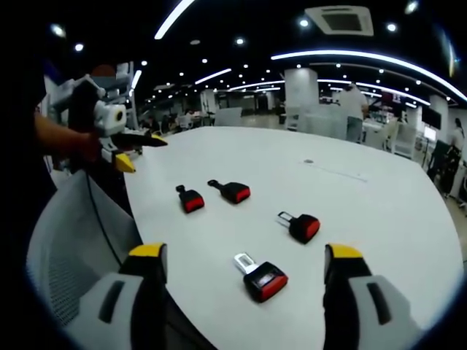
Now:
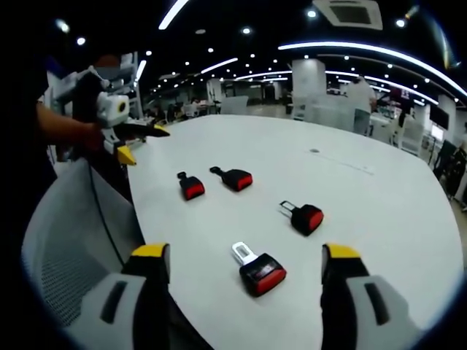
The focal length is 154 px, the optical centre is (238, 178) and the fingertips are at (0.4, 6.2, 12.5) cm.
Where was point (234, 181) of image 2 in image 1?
[233, 194]
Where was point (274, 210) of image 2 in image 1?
[272, 221]
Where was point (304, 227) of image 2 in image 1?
[302, 235]
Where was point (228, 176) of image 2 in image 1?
[226, 189]
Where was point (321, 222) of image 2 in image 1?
[318, 230]
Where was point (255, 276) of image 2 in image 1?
[258, 283]
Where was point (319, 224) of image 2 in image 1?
[316, 232]
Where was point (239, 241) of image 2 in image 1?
[241, 252]
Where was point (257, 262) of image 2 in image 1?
[259, 270]
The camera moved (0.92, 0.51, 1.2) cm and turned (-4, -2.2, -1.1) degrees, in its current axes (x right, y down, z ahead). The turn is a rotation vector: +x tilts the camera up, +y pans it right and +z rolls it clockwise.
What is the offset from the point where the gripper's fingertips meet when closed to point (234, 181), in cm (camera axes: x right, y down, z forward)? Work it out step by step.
In image 1: (233, 194)
Lens distortion: small
Corrected for the turn = (233, 194) rotated by (4, 2.2, 1.1) degrees = (239, 183)
Parallax in x = 239 - 234 = 5 px, too small to triangulate
Depth by eye ≈ 35.5 cm
Right of the camera = (x - centre x) * depth / focal length = (234 - 238) * 35.5 / 154 = -0.9 cm
Down from the camera = (y - centre y) * depth / focal length = (181 - 178) * 35.5 / 154 = 0.7 cm
From the fingertips = (right, down, depth) - fingertips = (-0.9, 0.7, 35.5) - (0.4, 6.2, 12.5) = (-1.3, -5.5, 23.0) cm
Would closing now pinch that exact spot? no
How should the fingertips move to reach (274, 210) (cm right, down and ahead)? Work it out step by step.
In image 1: (272, 221)
Lens distortion: small
Corrected for the turn = (272, 221) rotated by (4, 2.2, 1.1) degrees = (277, 211)
Parallax in x = 277 - 274 = 3 px, too small to triangulate
Depth by eye ≈ 29.9 cm
Right of the camera ≈ 7.2 cm
Down from the camera ≈ 6.4 cm
From the fingertips = (right, down, depth) - fingertips = (7.2, 6.4, 29.9) - (0.4, 6.2, 12.5) = (6.8, 0.2, 17.4) cm
Would closing now pinch that exact spot? no
